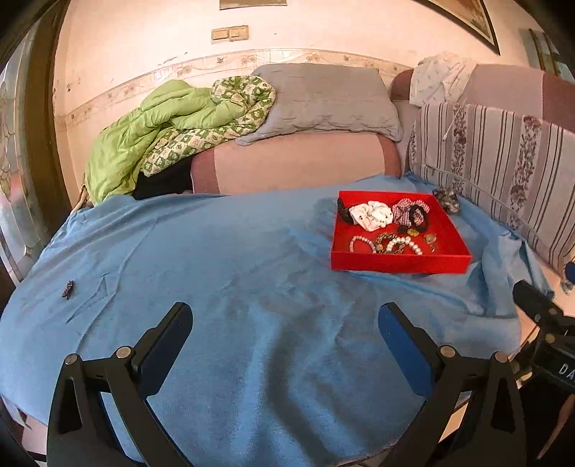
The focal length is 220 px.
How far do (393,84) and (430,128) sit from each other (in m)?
0.474

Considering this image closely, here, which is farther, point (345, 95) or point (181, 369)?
point (345, 95)

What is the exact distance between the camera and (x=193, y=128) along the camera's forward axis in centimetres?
66.7

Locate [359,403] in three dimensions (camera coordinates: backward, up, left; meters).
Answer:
(-0.152, -0.150, -0.067)

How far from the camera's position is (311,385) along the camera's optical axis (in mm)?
174

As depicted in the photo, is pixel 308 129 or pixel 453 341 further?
pixel 308 129

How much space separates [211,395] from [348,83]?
101.9cm

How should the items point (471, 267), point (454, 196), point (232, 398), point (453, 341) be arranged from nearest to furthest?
point (232, 398) → point (453, 341) → point (471, 267) → point (454, 196)

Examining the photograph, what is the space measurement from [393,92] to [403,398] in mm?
1238

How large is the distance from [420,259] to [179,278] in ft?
1.250

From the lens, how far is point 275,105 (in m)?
0.666

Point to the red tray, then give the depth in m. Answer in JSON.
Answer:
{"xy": [399, 263], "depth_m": 0.296}

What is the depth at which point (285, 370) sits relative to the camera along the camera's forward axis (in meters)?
0.189

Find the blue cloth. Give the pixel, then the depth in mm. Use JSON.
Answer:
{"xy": [251, 272], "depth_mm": 342}

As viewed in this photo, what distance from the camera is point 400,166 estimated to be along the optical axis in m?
0.800

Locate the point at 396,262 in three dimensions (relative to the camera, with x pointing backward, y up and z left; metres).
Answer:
(-0.297, -0.035, -0.165)

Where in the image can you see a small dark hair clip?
[67, 289]

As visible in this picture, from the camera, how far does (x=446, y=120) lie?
0.510m

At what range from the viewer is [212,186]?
71.4cm

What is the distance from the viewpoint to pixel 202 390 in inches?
6.63
